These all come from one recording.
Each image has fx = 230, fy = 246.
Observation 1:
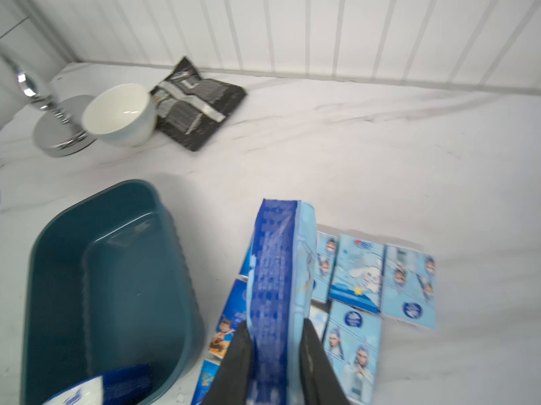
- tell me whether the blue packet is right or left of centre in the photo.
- right
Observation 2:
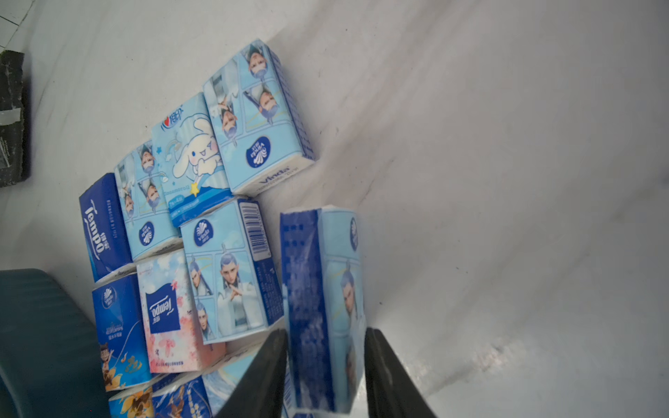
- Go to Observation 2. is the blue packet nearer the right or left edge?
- left
